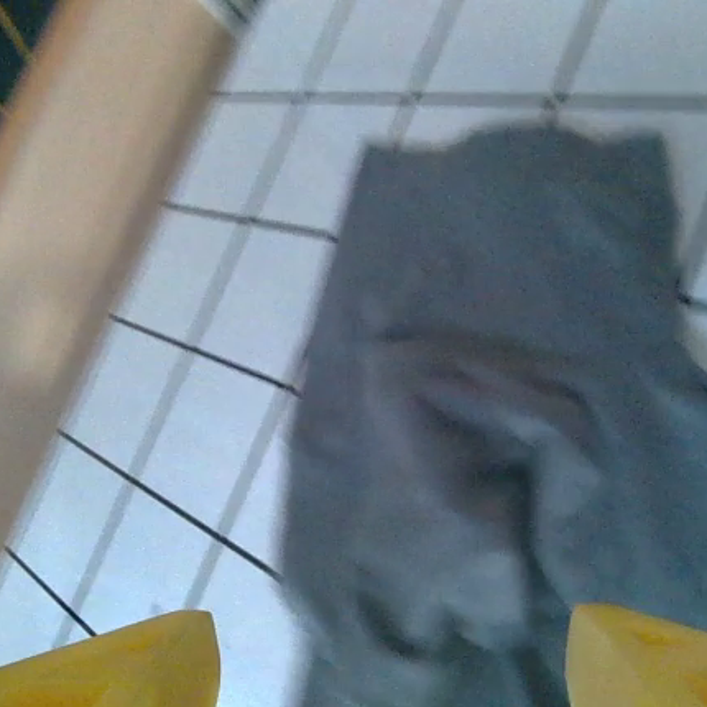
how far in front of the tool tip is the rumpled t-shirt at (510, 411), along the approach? 0.210 meters
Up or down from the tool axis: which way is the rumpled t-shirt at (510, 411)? Down
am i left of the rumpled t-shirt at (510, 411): Yep
